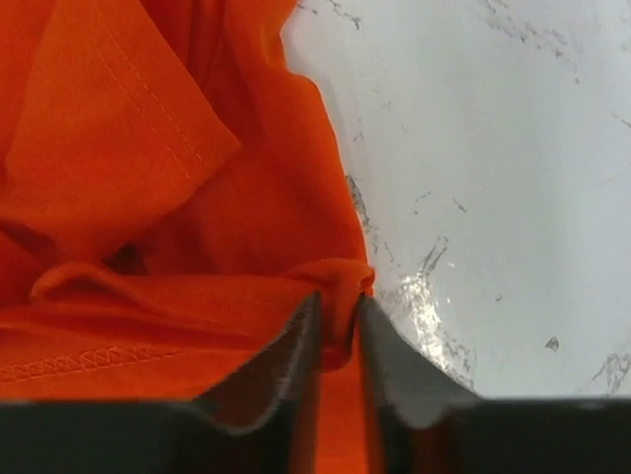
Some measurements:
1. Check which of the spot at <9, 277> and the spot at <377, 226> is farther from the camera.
spot at <377, 226>
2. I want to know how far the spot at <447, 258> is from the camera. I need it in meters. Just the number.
0.188
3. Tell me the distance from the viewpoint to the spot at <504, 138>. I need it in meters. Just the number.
0.187
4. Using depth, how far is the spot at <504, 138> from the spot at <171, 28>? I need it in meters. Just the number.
0.123
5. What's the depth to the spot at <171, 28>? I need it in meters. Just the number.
0.169
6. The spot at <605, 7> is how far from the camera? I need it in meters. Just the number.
0.184
